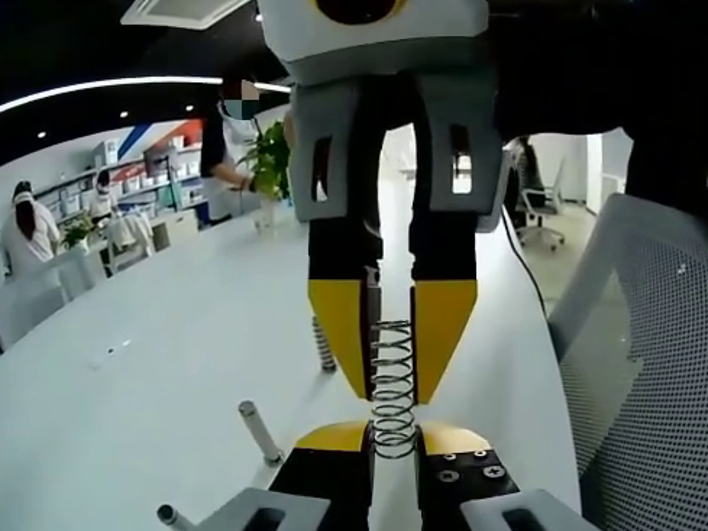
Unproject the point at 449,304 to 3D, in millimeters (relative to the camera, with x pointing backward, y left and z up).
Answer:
(-96, -31, -13)

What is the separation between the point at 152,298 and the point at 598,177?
4.928 m

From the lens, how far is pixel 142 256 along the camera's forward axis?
2.053m

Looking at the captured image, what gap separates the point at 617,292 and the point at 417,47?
264 mm

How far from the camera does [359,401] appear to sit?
23.5 centimetres

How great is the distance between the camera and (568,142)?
3.511m

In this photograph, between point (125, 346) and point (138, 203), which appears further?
point (138, 203)

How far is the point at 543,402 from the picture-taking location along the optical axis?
192 millimetres

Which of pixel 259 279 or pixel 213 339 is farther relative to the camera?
pixel 259 279

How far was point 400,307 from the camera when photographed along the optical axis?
38.0 centimetres

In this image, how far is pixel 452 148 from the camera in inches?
3.87

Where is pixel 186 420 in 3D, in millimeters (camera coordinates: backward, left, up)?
(-224, 159, -138)

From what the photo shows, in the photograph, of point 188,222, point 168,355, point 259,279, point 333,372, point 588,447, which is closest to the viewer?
point 588,447

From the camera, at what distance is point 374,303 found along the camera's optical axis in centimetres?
11.4

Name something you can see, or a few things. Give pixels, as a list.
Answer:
- spring (393, 392)

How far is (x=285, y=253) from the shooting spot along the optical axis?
684 mm

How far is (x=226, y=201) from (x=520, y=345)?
1.435m

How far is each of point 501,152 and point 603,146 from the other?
4802 millimetres
